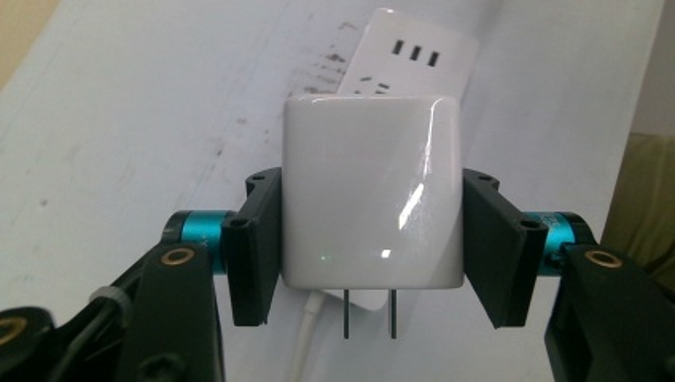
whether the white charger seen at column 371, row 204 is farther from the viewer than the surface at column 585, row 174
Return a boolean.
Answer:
false
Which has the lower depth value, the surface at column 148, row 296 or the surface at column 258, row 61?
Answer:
the surface at column 148, row 296
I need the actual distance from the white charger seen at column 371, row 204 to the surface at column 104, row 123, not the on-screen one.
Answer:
11.5 inches
